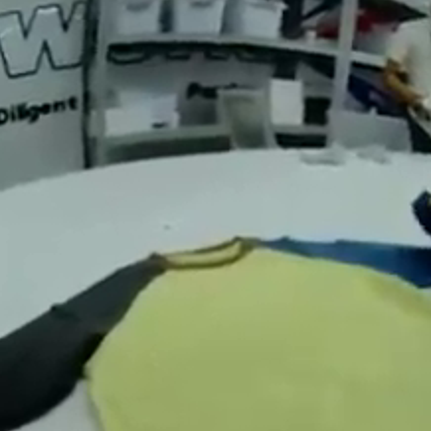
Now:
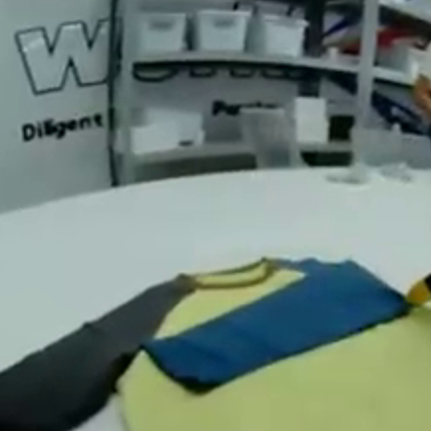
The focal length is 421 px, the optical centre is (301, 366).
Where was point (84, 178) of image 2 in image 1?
[56, 162]
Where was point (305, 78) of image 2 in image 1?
[281, 60]
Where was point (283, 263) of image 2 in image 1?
[257, 242]
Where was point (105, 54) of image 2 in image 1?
[80, 37]
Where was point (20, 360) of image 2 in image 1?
out of view
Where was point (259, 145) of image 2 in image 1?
[234, 127]
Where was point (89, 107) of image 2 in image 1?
[64, 91]
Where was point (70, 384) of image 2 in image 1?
[35, 370]
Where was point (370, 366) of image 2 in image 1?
[348, 347]
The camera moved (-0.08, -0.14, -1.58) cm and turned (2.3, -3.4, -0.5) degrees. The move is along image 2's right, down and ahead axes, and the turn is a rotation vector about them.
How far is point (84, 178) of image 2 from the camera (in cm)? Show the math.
In image 1: (56, 162)
Lens distortion: too large to triangulate
Depth by eye ≈ 218.6 cm
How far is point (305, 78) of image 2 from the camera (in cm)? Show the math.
In image 1: (281, 60)
Lens distortion: too large to triangulate
Depth by eye ≈ 264.6 cm
